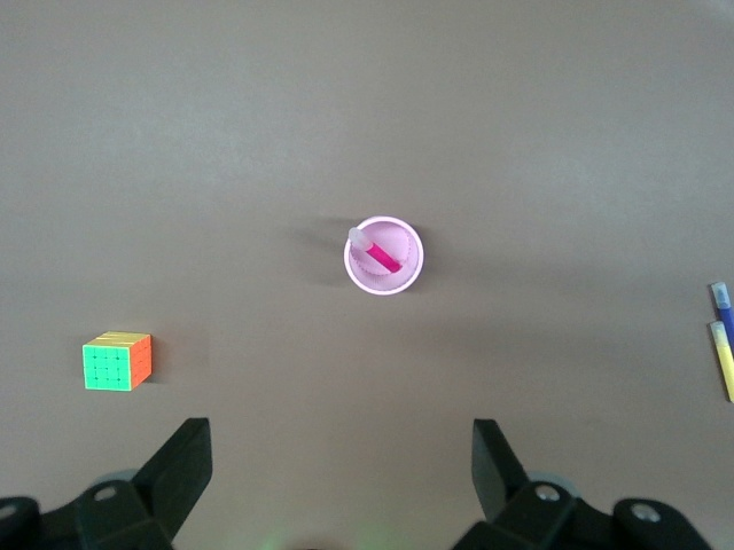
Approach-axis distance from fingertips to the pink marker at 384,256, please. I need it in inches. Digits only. 15.4
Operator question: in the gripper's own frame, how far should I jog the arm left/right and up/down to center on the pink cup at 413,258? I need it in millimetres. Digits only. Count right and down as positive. (63, -55)
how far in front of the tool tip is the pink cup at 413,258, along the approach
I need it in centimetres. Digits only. 39.3
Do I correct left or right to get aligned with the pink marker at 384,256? right
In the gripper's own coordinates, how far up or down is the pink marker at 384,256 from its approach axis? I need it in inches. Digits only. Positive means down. -2.3
